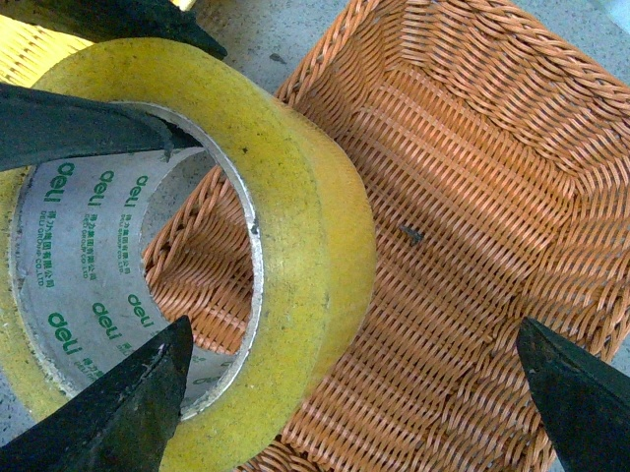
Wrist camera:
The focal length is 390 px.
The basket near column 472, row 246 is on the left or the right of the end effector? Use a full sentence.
Aligning the TCP with the basket near column 472, row 246 requires a shift to the right.
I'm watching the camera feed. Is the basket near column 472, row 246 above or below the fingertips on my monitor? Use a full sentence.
The basket near column 472, row 246 appears above the fingertips in the photo.
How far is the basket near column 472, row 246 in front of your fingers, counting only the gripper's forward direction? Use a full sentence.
The basket near column 472, row 246 lies ahead of the gripper tips, along the gripper axis, by 157 mm.
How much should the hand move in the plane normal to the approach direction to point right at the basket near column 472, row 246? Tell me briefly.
It's 100 mm to the right and 69 mm down.
